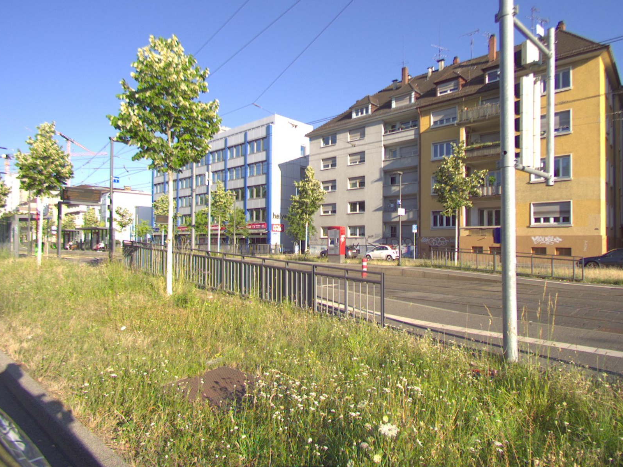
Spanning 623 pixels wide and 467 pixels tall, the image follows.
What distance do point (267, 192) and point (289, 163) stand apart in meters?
6.04

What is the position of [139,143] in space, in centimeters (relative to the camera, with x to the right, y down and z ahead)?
(-323, -165, 733)

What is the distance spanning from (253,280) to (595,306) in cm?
760

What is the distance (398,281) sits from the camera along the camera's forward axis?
1430 cm

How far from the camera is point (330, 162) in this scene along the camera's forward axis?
4749cm

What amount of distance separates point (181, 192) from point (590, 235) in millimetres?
62477

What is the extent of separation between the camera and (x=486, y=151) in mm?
32641

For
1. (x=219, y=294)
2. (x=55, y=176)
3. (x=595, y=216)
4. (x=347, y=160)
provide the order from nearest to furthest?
(x=219, y=294)
(x=55, y=176)
(x=595, y=216)
(x=347, y=160)

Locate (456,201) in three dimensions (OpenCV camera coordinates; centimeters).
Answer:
(698, -153, 1870)

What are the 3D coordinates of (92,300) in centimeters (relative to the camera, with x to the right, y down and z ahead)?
(-463, 138, 822)

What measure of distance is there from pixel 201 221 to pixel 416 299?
52900mm

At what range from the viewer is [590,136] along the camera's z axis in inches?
1088

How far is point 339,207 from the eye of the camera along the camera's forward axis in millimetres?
46079

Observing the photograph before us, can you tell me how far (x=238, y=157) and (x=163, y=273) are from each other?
5306 centimetres

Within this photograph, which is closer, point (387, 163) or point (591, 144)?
point (591, 144)

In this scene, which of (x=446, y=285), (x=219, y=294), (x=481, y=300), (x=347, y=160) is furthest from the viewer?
(x=347, y=160)

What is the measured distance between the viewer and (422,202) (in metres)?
39.1

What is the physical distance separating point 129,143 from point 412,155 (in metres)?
37.3

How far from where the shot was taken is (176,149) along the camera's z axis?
8.45 m

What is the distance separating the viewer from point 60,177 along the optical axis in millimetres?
15158

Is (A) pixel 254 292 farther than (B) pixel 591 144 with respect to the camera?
No

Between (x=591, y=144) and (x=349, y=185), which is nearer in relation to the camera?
(x=591, y=144)

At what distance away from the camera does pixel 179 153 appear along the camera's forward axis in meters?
7.93
